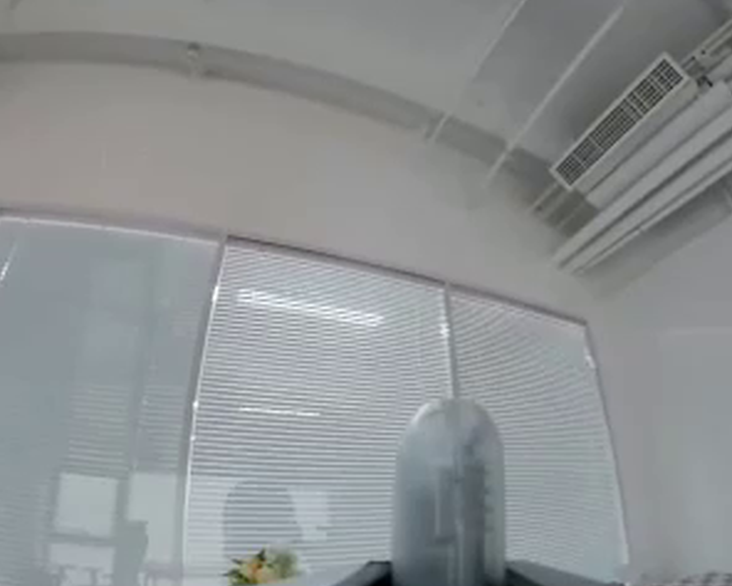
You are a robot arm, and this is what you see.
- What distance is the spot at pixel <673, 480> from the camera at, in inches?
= 52.7
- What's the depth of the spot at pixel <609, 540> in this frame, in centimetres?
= 133.9
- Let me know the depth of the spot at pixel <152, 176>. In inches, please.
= 64.5
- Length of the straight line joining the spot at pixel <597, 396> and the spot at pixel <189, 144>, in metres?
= 2.520
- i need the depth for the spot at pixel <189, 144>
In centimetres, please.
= 179.9
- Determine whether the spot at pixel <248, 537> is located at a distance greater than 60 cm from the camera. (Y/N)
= Y.
